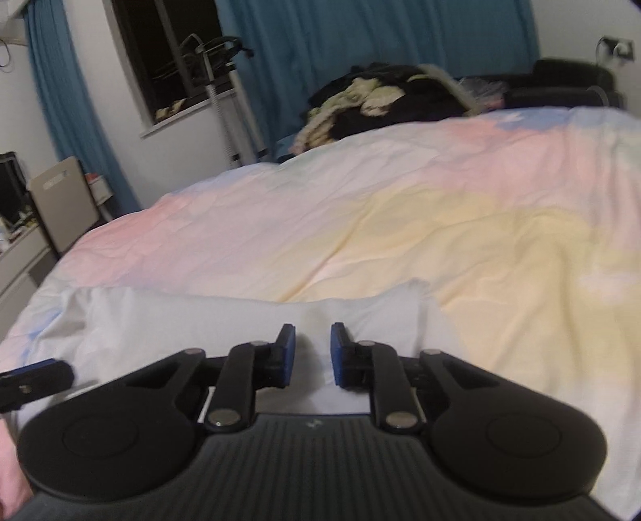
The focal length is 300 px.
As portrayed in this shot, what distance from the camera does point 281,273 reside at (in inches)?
10.88

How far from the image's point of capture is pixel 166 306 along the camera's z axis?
0.678ft

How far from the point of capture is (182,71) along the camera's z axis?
4.435ft

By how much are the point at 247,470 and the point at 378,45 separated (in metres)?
1.615

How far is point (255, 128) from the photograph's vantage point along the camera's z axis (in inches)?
45.87

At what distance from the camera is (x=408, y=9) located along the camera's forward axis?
1045 millimetres

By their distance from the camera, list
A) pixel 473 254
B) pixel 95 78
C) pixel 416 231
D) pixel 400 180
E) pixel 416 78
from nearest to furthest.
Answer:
pixel 473 254
pixel 416 231
pixel 400 180
pixel 416 78
pixel 95 78

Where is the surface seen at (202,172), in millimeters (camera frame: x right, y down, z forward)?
(-684, -512, 1605)

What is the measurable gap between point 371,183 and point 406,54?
1.282 meters

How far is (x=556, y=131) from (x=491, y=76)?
121.5cm

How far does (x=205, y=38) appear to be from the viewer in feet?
4.079

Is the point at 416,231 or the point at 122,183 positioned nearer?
the point at 416,231

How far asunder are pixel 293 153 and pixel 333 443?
1.244 metres

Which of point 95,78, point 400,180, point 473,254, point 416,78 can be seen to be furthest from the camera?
point 95,78

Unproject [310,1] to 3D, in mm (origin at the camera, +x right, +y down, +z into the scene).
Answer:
(-39, -1250, 1052)

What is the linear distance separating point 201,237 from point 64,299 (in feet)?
0.688

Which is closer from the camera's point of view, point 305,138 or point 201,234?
point 201,234

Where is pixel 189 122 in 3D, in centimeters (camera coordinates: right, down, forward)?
(-72.9, -77.8, 145.1)

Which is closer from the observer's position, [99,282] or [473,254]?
[473,254]

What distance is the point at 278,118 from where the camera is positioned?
4.497 ft

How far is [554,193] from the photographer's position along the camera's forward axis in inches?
9.76

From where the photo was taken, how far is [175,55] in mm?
1289

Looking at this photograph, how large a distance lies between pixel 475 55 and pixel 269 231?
5.187 feet
